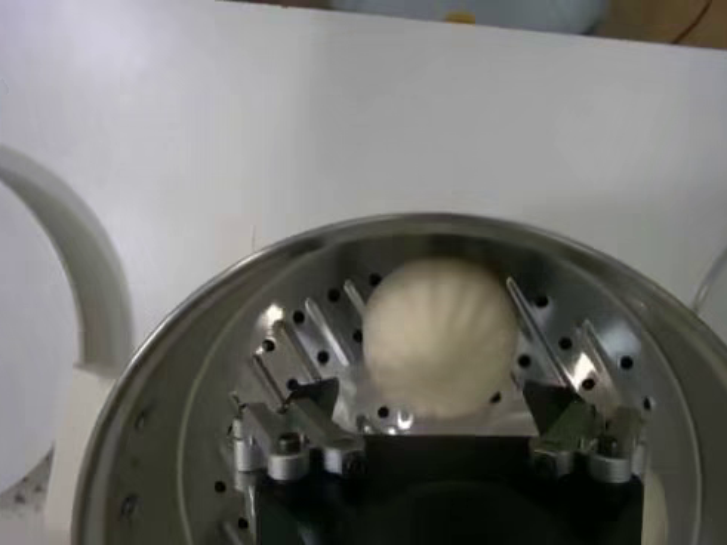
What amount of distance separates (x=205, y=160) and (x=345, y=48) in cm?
14.7

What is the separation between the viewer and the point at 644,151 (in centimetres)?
36.0

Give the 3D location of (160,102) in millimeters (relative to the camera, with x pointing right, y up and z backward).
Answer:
(-166, 140, -415)

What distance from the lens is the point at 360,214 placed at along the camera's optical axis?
1.313ft

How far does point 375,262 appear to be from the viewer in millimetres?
250

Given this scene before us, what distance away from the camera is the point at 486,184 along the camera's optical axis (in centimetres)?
38.2

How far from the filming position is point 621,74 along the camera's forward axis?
35.7 centimetres

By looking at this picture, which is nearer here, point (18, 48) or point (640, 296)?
point (640, 296)

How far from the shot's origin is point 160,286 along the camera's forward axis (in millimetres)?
432

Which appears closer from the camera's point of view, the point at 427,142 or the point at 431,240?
the point at 431,240

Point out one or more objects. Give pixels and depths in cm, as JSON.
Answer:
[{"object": "baozi", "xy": [439, 339], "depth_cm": 20.5}, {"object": "perforated floor", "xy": [299, 333], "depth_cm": 26.2}]

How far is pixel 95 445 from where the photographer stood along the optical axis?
0.202 metres

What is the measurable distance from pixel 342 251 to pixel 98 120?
0.296m

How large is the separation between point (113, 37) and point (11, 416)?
343mm

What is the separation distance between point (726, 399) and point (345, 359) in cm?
17.2

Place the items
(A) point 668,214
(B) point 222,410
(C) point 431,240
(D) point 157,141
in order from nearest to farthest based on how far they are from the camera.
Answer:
(C) point 431,240 → (B) point 222,410 → (A) point 668,214 → (D) point 157,141

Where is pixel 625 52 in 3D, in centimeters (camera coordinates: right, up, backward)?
(20.3, 17.0, -35.6)

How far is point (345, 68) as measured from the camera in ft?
1.281
